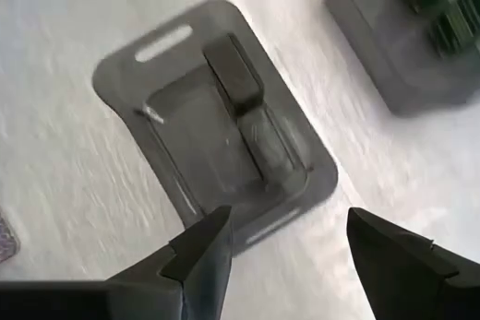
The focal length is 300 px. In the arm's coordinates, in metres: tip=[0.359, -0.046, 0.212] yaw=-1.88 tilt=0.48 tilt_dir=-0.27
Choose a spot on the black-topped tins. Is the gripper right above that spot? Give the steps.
Black-topped tins: pixel (232, 69)
Spot straight below the gripper: (278, 208)
Error right in the picture ≈ -0.039 m
Error up in the picture ≈ 0.111 m
Picture right, in the arm's axes = (cos(yaw), sin(yaw)) = (cos(-1.88), sin(-1.88)) = (-0.304, -0.953)
Picture up, in the arm's axes = (-sin(yaw), cos(yaw)) = (0.953, -0.304)
Move = error right * picture right + error up * picture up = -0.039 * (-0.304, -0.953) + 0.111 * (0.953, -0.304) = (0.118, 0.003) m
Goal = tip + move = (0.359, -0.046) + (0.118, 0.003) = (0.477, -0.043) m
Length of the move = sqrt(0.118^2 + 0.003^2) = 0.118 m
Lined up (within 0.02 m)? 0.118 >= 0.02, so no
